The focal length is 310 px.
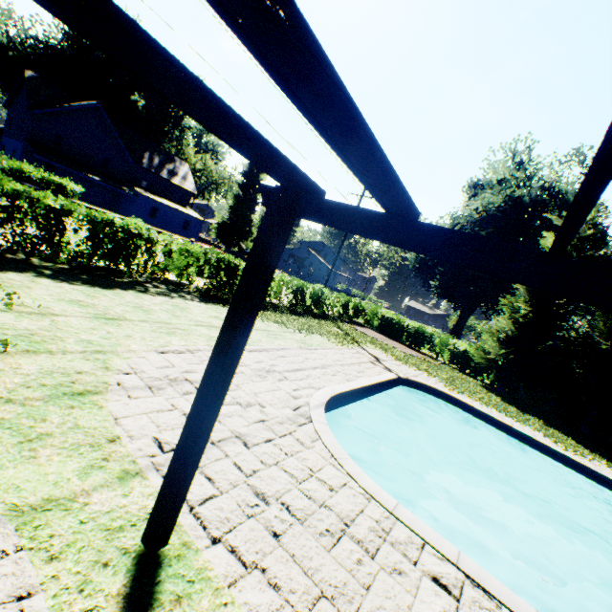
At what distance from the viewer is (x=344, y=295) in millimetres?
23047

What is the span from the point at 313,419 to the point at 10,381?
4.37 meters

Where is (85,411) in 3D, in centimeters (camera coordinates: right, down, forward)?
(-264, 127, 367)

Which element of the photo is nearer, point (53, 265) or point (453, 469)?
point (53, 265)

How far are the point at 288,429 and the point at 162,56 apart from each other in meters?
4.90

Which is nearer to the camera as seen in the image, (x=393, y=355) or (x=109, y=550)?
(x=109, y=550)

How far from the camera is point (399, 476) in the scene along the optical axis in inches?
426

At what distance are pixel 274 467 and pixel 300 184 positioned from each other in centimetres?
354

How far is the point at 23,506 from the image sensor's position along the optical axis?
2.42 meters

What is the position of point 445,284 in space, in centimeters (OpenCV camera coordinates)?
(1601, -248, 3522)

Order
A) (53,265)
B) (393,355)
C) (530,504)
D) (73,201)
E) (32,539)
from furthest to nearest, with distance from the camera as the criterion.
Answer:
1. (73,201)
2. (393,355)
3. (530,504)
4. (53,265)
5. (32,539)

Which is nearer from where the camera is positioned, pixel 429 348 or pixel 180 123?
pixel 429 348

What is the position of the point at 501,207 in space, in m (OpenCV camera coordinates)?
(19.92, -9.98, 31.17)

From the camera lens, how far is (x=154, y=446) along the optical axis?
11.7ft

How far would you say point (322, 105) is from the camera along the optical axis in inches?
39.9

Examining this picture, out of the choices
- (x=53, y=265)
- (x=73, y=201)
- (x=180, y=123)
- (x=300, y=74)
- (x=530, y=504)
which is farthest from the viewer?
(x=180, y=123)

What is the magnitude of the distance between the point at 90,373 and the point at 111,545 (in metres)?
2.73

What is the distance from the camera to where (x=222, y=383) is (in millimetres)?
2318

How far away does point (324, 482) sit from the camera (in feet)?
13.6

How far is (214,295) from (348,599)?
1176cm

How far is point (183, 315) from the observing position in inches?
348

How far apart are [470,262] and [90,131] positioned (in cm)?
4842

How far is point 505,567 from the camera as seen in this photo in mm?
8172
